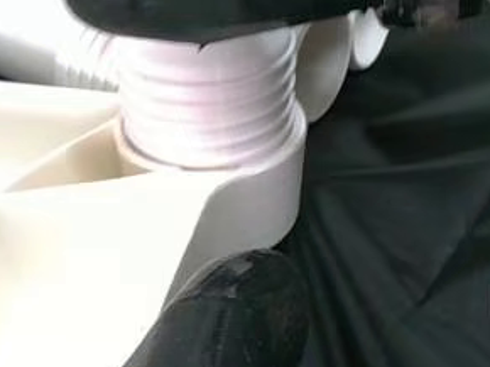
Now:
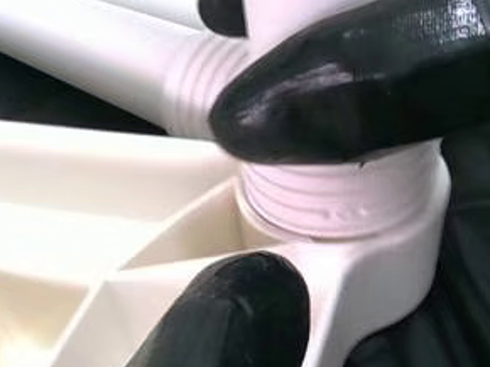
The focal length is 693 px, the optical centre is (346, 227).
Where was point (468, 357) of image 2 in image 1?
[325, 294]
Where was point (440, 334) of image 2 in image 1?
[301, 275]
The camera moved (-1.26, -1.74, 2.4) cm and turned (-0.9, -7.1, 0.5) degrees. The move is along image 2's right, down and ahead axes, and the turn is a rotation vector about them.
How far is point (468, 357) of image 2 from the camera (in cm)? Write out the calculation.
Match in image 1: (325, 294)
Lens distortion: small
With the camera's turn undone = (325, 294) rotated by (0.9, 7.1, -0.5) degrees = (412, 283)
Disparity in y = 283 - 357 = -74 px
Pixels from centre = 283 - 227 = 56 px
Depth = (focal length * move down - pixels from centre * move ahead) / disparity = (693 * (-1.74) - 56 * 2.4) / (-74) = (-1205.82 - 134.4) / (-74) = -1340.22 / (-74) = 18.1 cm
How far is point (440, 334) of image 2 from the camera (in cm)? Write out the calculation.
Match in image 1: (301, 275)
Lens distortion: small
With the camera's turn undone = (301, 275) rotated by (0.9, 7.1, -0.5) degrees = (387, 264)
Disparity in y = 264 - 334 = -70 px
Pixels from centre = 264 - 227 = 37 px
Depth = (focal length * move down - pixels from centre * move ahead) / disparity = (693 * (-1.74) - 37 * 2.4) / (-70) = (-1205.82 - 88.8) / (-70) = -1294.62 / (-70) = 18.5 cm
